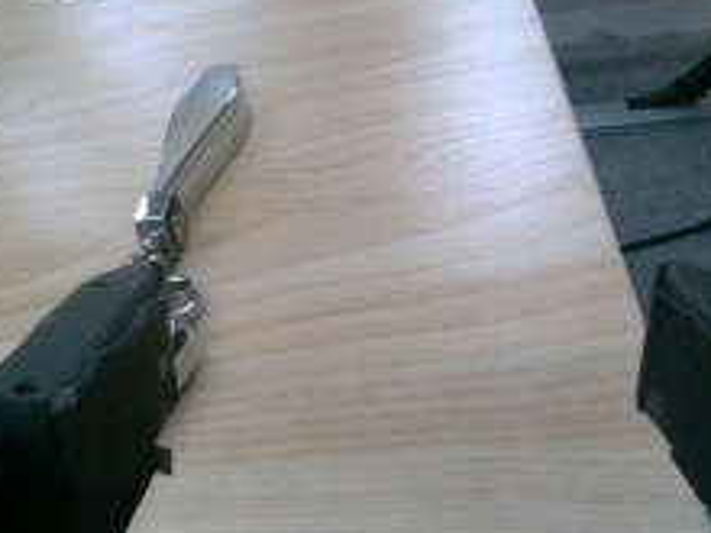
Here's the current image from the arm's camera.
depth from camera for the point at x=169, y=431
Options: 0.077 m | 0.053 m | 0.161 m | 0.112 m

0.161 m

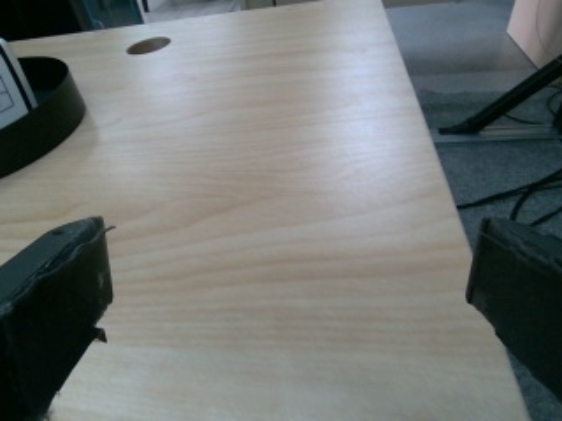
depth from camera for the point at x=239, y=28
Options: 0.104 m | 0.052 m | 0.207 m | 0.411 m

0.411 m

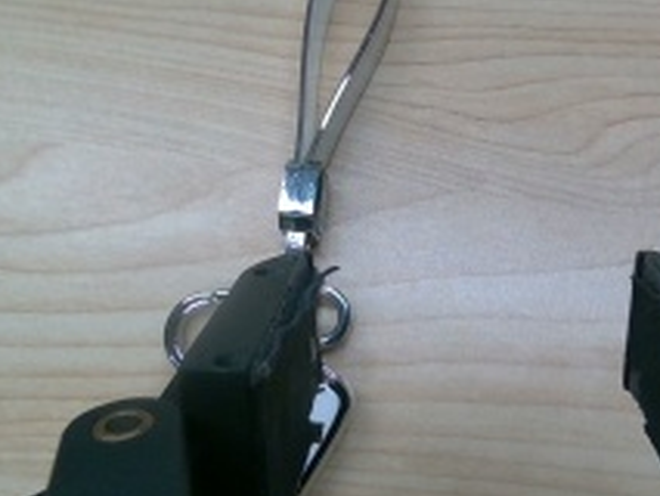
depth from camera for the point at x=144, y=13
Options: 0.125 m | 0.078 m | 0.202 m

0.202 m

